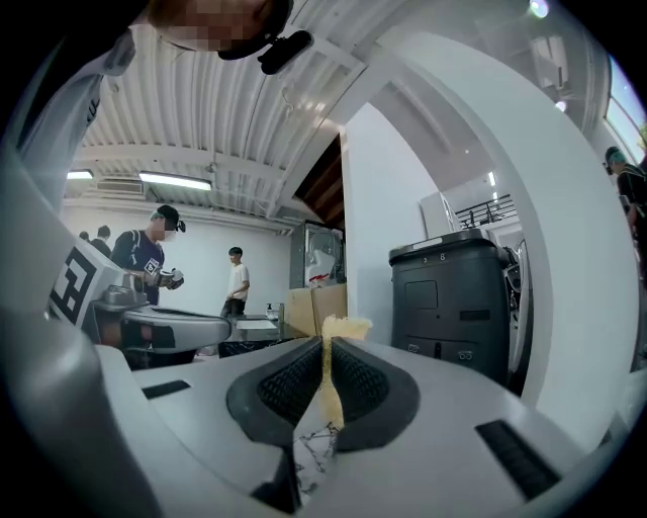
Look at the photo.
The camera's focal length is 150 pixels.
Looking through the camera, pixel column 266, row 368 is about 6.0 cm away.
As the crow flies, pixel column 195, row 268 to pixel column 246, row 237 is 141.4 cm.
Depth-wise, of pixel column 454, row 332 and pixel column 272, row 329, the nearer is pixel column 454, row 332.
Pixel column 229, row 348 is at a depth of 66.6 cm.
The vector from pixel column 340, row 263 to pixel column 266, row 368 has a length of 207.1 cm.
